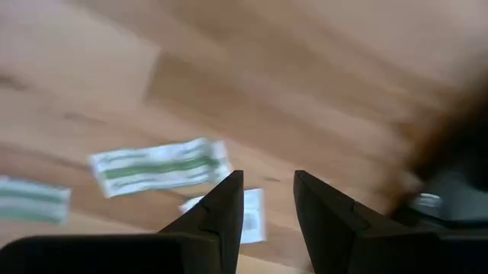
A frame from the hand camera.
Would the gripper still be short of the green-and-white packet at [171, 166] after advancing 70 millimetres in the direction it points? No.
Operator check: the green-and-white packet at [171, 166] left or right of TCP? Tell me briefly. Left, as far as I can tell.
